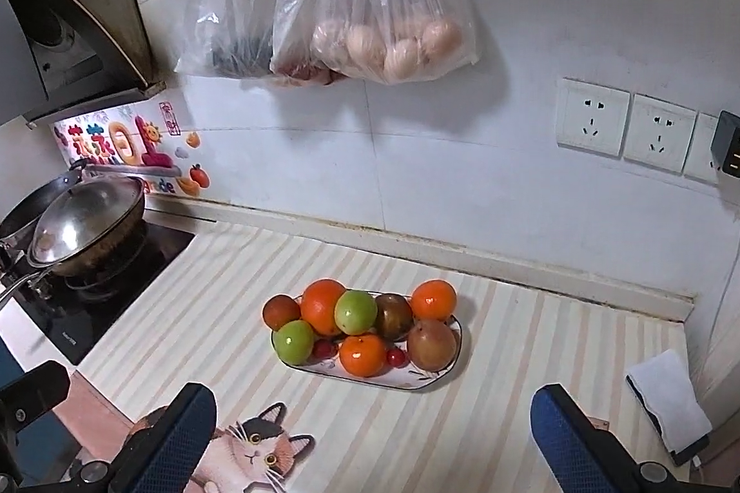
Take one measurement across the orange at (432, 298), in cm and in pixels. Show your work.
Actual size ≈ 6.3 cm
Edge pixels: (411, 297), (456, 301)
Apparent size = √((456 - 411)² + (301 - 297)²) = 45 px
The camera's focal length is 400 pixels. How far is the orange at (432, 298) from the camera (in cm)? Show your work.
Distance from the camera = focal length × actual size / apparent size = 400 × 6.3 / 45 = 56.0 cm
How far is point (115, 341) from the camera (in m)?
0.650
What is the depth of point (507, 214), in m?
0.575
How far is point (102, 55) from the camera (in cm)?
51.9
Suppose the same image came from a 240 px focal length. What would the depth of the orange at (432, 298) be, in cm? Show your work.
Distance from the camera = focal length × actual size / apparent size = 240 × 6.3 / 45 = 33.6 cm
